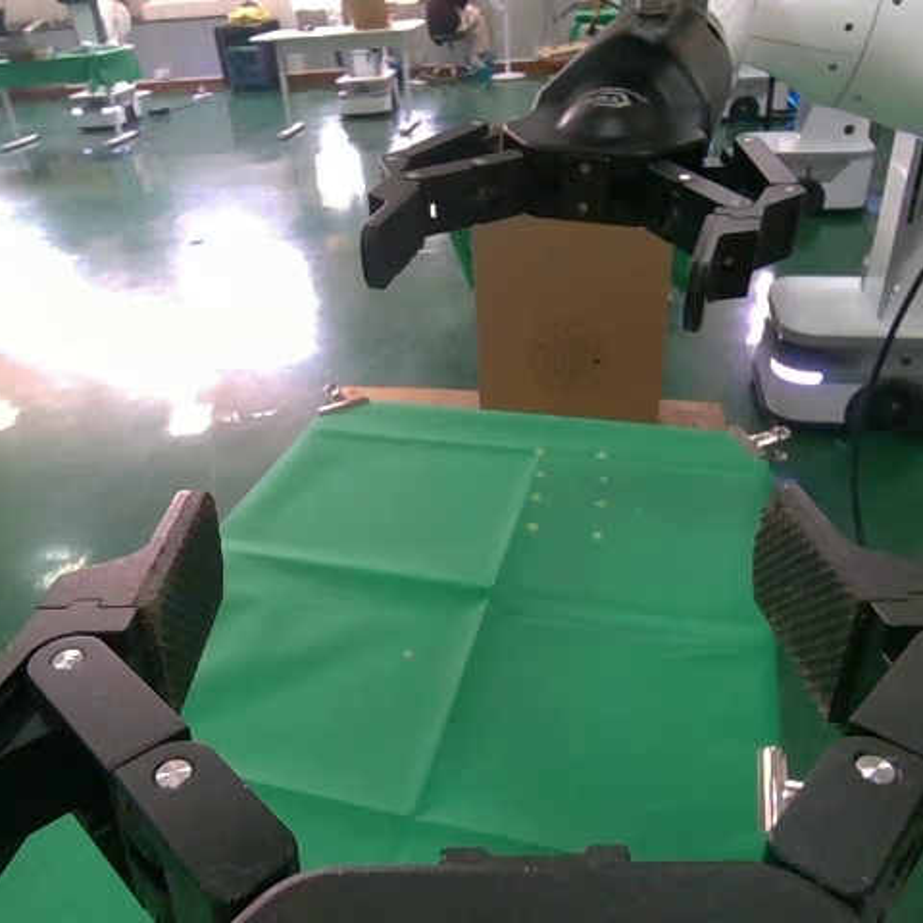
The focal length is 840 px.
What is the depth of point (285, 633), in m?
0.796
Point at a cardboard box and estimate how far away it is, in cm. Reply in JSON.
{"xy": [570, 277], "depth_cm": 177.1}
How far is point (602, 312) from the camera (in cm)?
180.4
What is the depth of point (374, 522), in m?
0.945
